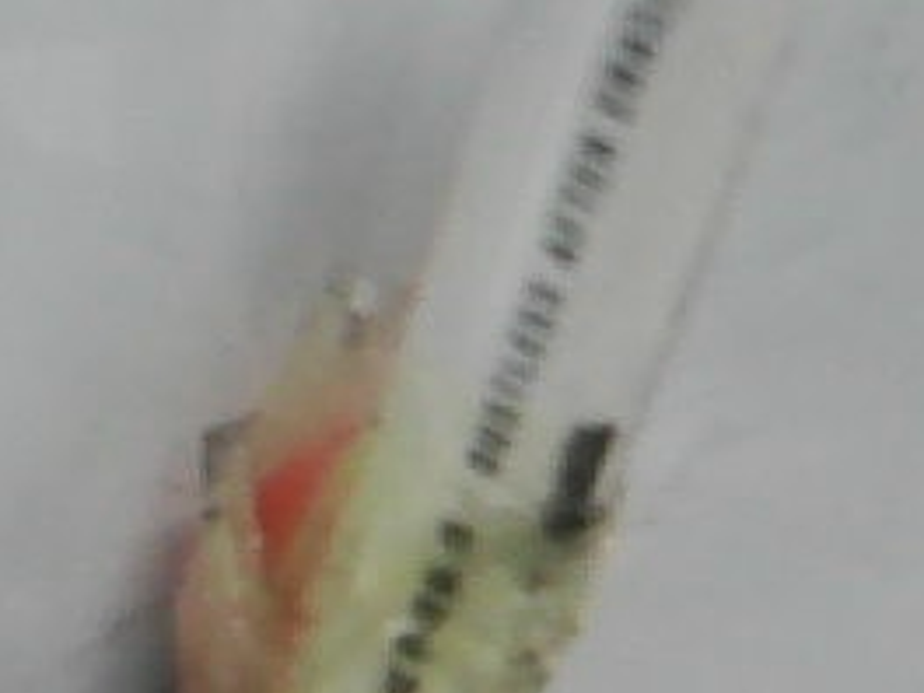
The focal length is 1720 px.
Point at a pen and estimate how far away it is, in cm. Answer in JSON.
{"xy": [411, 505], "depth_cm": 9.6}
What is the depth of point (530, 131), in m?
0.090
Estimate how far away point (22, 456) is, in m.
0.111
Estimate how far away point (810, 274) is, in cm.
12.8
